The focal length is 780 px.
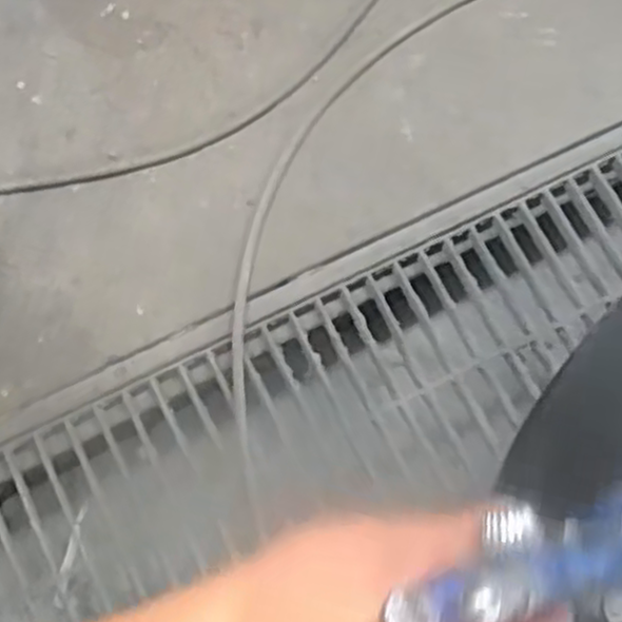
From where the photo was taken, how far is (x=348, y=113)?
3.847 ft

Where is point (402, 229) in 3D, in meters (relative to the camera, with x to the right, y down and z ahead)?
(0.129, -0.126, 1.159)

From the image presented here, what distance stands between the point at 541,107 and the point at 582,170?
0.11 metres

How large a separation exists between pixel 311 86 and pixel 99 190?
35.5 cm

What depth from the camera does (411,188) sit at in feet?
3.84

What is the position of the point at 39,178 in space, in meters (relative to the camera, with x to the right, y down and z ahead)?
(-0.395, -0.195, 1.077)

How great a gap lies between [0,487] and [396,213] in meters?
0.67

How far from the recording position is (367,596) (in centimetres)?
30.1

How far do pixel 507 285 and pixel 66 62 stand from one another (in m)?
0.76

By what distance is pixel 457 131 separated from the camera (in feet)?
3.95

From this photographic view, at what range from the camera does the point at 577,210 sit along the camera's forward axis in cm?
127.3

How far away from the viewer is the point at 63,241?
108.1 cm

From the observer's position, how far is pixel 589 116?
1237 mm

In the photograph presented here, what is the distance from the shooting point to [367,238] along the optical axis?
3.774 ft

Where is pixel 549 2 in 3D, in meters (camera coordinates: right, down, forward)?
(0.385, -0.508, 1.277)

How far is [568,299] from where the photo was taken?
3.963ft

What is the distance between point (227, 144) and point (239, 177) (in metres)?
0.05

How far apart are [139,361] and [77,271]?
0.516 ft
